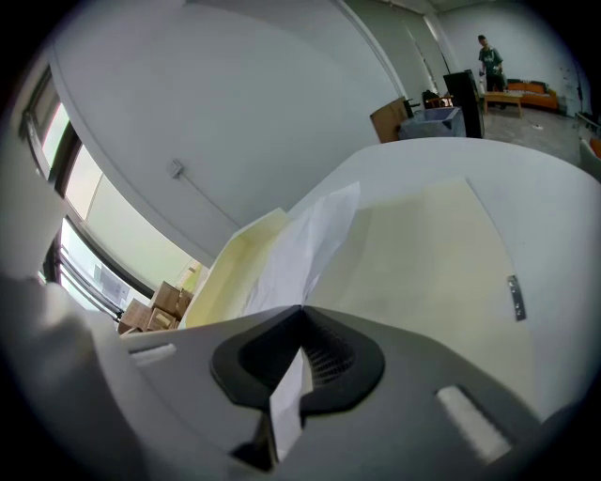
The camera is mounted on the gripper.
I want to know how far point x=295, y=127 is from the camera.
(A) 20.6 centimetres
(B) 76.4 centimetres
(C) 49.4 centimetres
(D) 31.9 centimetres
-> (B) 76.4 centimetres
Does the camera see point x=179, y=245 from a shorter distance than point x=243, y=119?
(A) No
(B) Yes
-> (A) No
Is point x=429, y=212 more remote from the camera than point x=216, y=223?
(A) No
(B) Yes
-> (A) No
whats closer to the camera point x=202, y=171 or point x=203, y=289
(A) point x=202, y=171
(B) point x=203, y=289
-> (B) point x=203, y=289
